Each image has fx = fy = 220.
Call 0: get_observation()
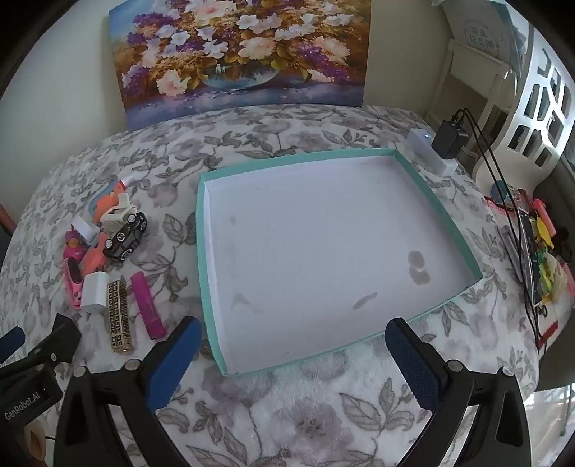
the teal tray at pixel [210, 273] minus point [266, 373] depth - 40 millimeters
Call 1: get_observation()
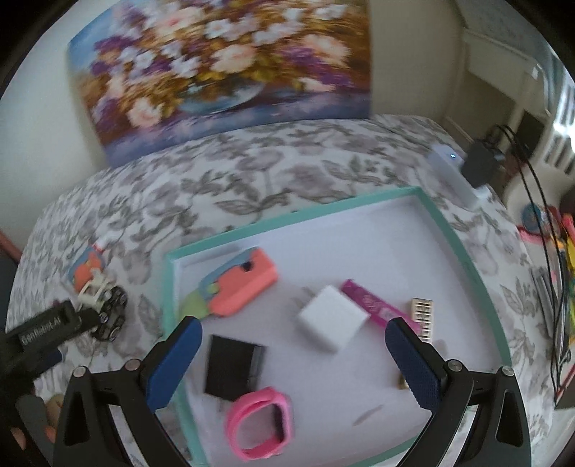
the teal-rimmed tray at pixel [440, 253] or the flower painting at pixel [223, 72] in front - The teal-rimmed tray
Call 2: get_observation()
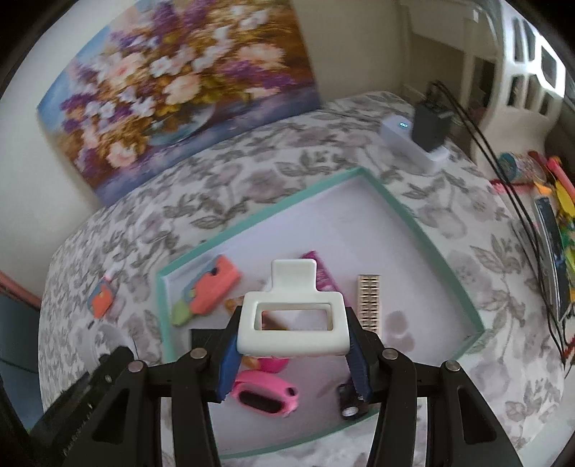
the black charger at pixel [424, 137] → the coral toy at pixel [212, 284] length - 320 millimeters
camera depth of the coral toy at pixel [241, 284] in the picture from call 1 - 184 millimeters
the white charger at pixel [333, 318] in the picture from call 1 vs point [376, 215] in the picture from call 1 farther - Point [376, 215] in the picture from call 1
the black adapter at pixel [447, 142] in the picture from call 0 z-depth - 271 millimeters
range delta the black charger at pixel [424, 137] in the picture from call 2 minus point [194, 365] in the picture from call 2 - 157 millimeters
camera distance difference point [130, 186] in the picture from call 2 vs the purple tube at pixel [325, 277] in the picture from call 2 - 199 millimeters
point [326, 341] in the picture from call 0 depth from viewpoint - 185 millimeters
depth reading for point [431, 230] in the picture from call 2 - 218 millimeters
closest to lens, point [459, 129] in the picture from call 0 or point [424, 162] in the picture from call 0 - Point [459, 129] in the picture from call 0
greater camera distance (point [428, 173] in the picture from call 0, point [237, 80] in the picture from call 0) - Point [237, 80] in the picture from call 0
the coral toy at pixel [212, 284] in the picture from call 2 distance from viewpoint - 225 millimeters
